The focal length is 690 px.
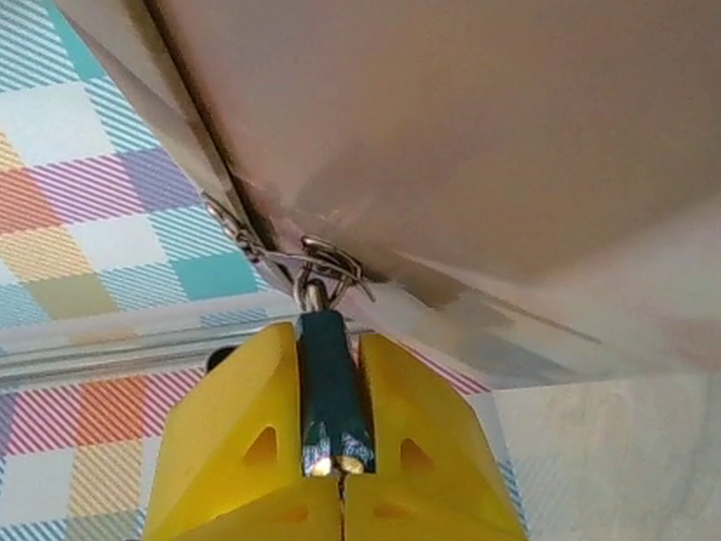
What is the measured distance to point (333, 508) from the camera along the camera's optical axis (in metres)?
0.080

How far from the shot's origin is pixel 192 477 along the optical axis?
0.098 m

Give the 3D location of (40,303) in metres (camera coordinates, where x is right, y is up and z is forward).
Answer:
(-0.386, -0.040, 0.808)

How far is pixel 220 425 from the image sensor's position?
0.335 feet

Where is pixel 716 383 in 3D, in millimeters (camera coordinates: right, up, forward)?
(145, -46, 285)

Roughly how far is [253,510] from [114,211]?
2.192 ft

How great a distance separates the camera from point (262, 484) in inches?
3.89

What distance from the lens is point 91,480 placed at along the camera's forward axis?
2.702 ft

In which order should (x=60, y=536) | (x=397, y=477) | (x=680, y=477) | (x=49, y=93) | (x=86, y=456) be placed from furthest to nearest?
(x=86, y=456) → (x=60, y=536) → (x=49, y=93) → (x=680, y=477) → (x=397, y=477)

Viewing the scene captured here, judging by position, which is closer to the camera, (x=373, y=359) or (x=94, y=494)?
(x=373, y=359)

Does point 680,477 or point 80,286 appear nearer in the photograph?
point 680,477

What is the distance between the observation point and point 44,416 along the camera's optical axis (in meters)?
0.875

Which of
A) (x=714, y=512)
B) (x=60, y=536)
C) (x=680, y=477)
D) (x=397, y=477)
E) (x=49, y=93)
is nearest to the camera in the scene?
(x=397, y=477)

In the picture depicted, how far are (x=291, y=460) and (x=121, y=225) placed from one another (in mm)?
668

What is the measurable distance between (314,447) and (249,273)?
731 mm

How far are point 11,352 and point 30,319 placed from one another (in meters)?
0.092

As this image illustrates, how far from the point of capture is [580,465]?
48.6 cm

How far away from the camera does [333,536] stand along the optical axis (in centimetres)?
7.4

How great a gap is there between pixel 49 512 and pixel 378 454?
33.17 inches

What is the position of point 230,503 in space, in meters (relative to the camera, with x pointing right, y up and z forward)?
(-0.019, -0.033, 0.098)

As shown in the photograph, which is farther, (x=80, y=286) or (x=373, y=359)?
(x=80, y=286)

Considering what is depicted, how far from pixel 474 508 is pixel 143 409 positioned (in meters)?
0.840

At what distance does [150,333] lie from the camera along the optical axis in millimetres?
896
